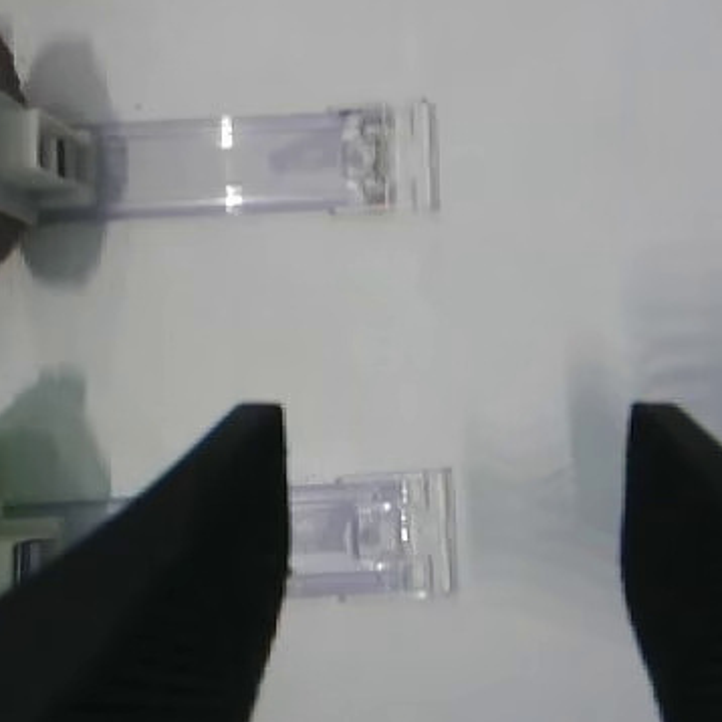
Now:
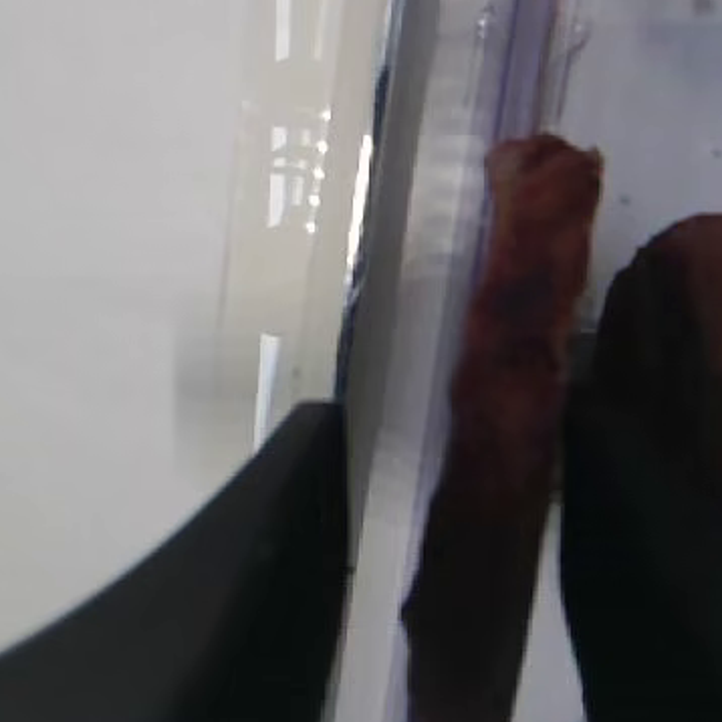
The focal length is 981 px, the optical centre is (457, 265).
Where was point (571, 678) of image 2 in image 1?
[29, 349]
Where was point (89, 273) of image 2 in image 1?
out of view
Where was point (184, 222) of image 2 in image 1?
out of view
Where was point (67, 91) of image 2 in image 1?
out of view
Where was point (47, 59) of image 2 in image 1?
out of view
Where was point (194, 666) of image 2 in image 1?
on the gripper
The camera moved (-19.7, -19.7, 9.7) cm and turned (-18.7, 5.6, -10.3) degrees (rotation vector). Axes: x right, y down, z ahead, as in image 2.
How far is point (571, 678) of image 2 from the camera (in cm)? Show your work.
Same point in image 1: (29, 349)
Lens distortion: small
Without the rotation = (29, 349) rotated by (18.7, -5.6, 10.3) degrees = (-90, -75)
Shift in y = -75 - 678 = -753 px
Pixels from centre = -75 - 265 = -340 px
Depth = (focal length * move down - pixels from centre * move ahead) / shift = (981 * (-19.7) - (-340) * 9.7) / (-753) = (-19325.7 - (-3298)) / (-753) = -16027.7 / (-753) = 21.3 cm
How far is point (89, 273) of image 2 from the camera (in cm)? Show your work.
Same point in image 1: out of view, so can't triangulate
Depth ≈ 19.0 cm
